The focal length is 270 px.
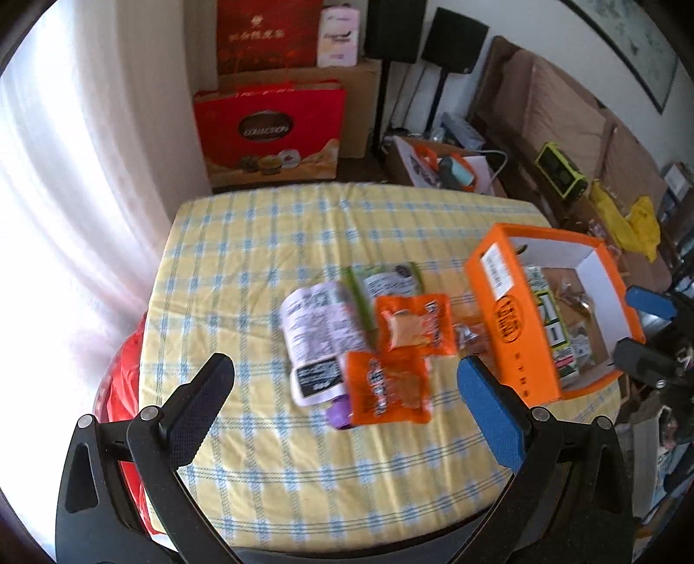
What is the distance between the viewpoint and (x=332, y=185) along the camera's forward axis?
33.7cm

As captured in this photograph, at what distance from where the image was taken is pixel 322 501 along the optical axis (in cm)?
15.4

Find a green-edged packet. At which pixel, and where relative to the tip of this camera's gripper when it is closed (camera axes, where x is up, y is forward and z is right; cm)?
[385,282], offset (3.2, 11.9, 3.9)

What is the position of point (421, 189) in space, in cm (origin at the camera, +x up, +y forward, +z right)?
(13.0, 36.1, 11.2)

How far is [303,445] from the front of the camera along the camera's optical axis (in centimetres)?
18.0

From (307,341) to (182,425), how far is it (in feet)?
0.483

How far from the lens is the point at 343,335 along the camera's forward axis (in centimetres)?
21.0

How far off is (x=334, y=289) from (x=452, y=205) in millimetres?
238

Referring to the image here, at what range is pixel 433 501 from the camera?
0.154 m

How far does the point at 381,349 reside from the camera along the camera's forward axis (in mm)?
220

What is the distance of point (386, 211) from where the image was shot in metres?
0.327

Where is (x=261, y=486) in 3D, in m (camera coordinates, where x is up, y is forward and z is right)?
(-0.163, 0.157, -0.066)

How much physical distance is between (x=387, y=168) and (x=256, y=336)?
0.664 metres

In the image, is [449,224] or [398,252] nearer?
[398,252]

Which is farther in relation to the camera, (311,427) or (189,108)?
(189,108)

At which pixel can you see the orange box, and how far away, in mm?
(512,321), 206 mm

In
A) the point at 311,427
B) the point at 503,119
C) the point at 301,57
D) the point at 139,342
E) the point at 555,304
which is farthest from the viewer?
the point at 503,119

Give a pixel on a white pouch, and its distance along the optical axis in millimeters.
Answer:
[316, 329], 211 millimeters

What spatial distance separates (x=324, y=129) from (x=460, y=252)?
15.84 inches

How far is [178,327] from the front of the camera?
0.222 meters

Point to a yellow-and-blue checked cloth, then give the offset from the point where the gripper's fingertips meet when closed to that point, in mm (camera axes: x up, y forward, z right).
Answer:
(269,269), offset (45, 135, -76)
